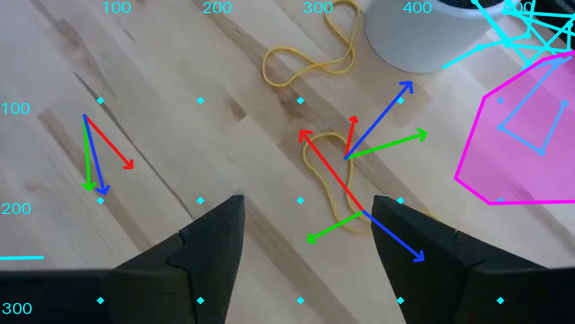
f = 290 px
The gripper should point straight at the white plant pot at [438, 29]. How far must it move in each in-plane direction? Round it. Pointing the fingers straight at the white plant pot at [438, 29] calls for a shift of 9 cm to the right and 7 cm up.
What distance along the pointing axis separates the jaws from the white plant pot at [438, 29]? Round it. Along the gripper's pointing direction, the white plant pot at [438, 29] lies ahead of the fingertips by 12 cm.
